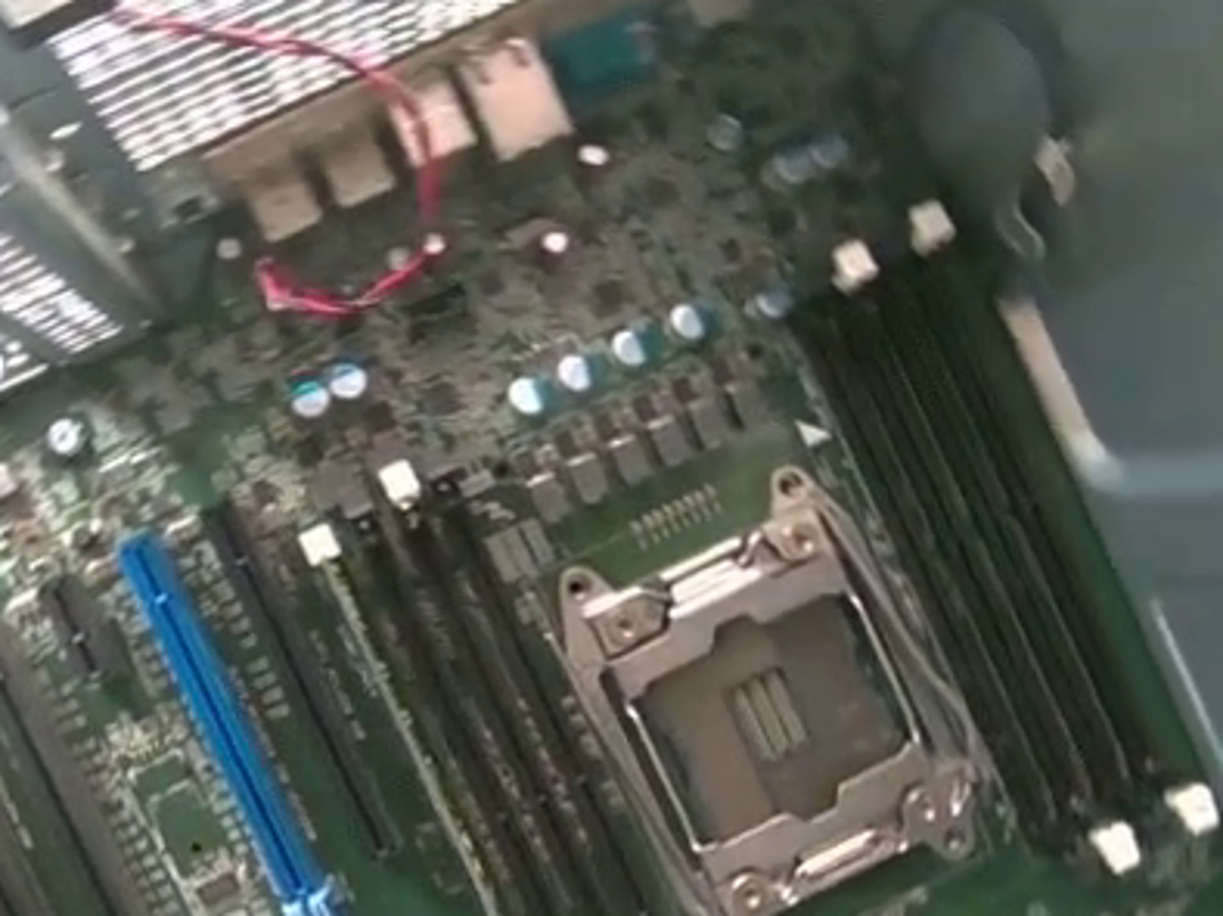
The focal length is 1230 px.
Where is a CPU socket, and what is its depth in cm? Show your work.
Location: (771, 709)
Edges: (702, 556), (852, 873)
Apparent size = √((852 − 702)² + (873 − 556)²) = 351 px
Physical size ≈ 8.4 cm
Depth = focal length × physical size / apparent size = 1230 × 8.4 / 351 = 29.4 cm
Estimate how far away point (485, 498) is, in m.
0.292
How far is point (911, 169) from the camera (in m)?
0.296
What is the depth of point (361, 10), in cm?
22.6
